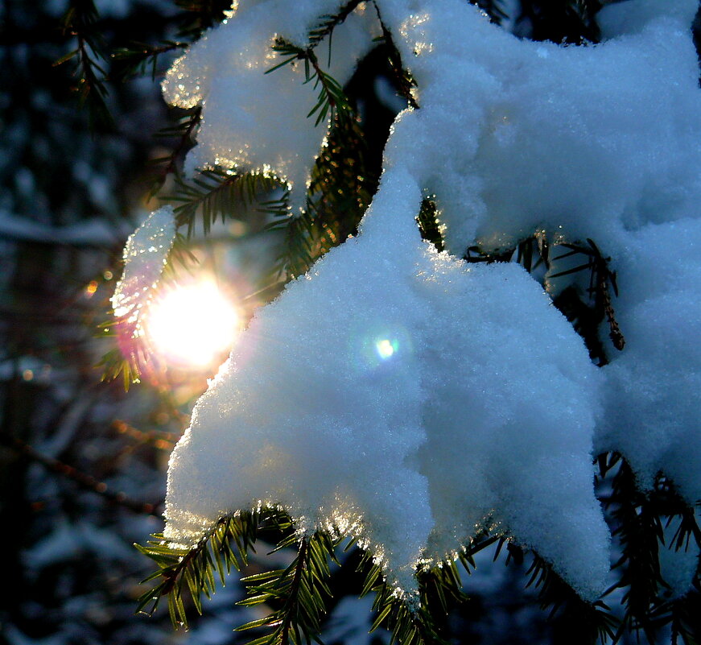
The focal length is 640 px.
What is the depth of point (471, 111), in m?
0.277
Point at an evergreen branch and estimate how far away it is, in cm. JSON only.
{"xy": [636, 553], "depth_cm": 26.9}
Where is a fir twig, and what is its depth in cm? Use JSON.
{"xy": [197, 564], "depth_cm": 25.0}
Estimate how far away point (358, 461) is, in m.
0.227
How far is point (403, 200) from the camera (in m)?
0.266
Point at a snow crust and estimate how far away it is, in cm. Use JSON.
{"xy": [144, 263], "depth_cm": 29.2}
